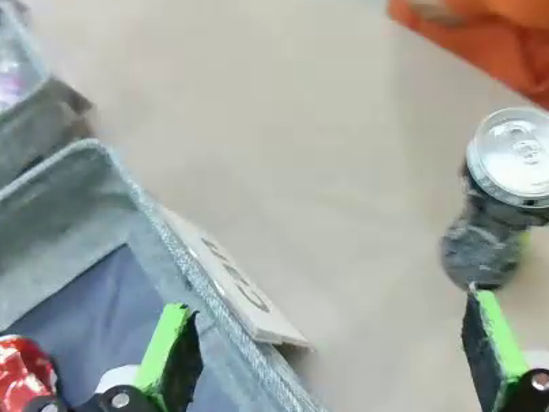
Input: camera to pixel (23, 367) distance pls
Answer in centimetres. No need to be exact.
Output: 29 centimetres
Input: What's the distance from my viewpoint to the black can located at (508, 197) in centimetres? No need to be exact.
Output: 22 centimetres
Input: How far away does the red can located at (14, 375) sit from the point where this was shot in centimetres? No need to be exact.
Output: 28 centimetres
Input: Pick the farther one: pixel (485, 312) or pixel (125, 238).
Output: pixel (125, 238)
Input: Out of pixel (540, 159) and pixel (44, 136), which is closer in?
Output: pixel (540, 159)
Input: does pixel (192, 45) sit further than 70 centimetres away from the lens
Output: no
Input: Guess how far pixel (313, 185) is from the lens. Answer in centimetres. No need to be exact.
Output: 39 centimetres
